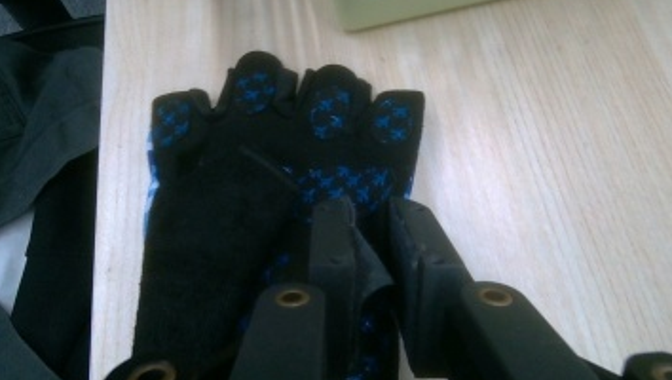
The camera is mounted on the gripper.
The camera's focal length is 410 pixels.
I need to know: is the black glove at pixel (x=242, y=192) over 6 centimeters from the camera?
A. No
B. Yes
B
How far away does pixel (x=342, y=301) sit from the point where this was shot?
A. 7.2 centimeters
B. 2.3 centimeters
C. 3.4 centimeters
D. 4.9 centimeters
A
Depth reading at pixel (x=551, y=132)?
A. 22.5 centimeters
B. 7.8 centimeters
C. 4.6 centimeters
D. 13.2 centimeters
D
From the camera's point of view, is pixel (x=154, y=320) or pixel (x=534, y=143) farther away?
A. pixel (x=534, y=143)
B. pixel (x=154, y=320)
A
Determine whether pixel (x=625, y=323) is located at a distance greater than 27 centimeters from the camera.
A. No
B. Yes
A
